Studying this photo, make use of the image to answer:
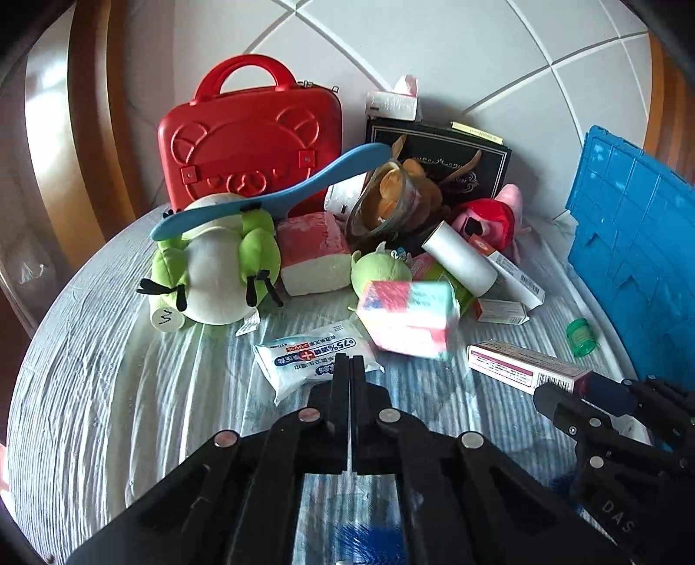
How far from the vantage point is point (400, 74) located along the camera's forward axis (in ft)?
1.32

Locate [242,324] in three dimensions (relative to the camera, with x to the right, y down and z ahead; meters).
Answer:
(-0.119, 0.034, 0.287)

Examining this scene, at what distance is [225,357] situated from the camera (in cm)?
25.5

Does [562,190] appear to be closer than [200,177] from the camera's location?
No

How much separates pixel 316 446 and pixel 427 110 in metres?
0.61

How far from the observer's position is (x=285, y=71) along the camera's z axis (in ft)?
0.94

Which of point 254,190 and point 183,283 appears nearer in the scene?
point 183,283

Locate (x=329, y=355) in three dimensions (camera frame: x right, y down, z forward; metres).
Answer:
(-0.016, 0.056, 0.239)

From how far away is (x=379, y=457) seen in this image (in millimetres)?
66

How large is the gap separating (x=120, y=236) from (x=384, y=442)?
0.65 metres

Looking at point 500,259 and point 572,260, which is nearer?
point 500,259

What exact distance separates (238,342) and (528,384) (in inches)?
10.56

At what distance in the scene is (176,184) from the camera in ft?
1.08

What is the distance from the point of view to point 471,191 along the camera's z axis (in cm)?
45.0

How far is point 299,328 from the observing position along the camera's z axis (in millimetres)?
290

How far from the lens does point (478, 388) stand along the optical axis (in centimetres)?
24.3

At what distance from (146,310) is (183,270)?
137 mm

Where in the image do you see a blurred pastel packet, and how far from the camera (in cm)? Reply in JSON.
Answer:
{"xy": [411, 319], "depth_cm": 20.2}
